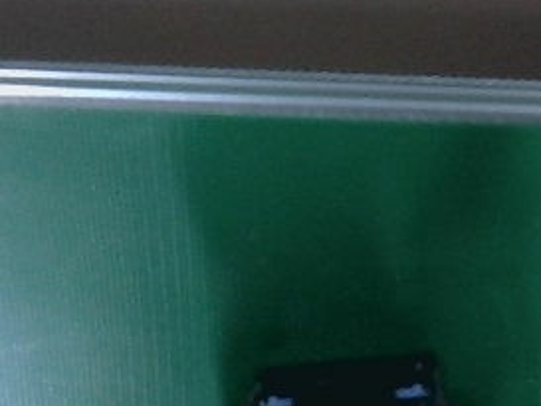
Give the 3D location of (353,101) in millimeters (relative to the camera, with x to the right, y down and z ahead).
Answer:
(13, -16, 144)

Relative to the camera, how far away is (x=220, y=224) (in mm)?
152

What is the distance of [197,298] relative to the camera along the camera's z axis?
0.515 feet

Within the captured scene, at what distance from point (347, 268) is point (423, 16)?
0.255 ft

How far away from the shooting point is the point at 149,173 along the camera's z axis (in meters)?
0.15

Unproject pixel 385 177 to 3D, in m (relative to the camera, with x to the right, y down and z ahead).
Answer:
(0.018, -0.004, 0.147)

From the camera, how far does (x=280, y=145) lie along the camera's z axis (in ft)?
0.48

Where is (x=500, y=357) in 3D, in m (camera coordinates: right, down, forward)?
(0.039, 0.026, 0.155)

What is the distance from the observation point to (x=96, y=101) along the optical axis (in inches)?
5.82

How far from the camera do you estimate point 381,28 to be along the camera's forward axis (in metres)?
0.21

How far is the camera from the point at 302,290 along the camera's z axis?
0.507 ft

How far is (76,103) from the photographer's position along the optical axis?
0.486ft

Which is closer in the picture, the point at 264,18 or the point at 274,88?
the point at 274,88

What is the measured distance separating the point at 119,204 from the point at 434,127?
0.173 ft

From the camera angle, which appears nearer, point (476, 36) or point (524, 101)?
point (524, 101)

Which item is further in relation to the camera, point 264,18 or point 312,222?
point 264,18

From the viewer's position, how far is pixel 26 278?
15.9cm

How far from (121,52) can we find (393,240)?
9.4cm

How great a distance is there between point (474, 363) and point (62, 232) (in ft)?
0.24

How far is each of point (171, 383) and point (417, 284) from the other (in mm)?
47
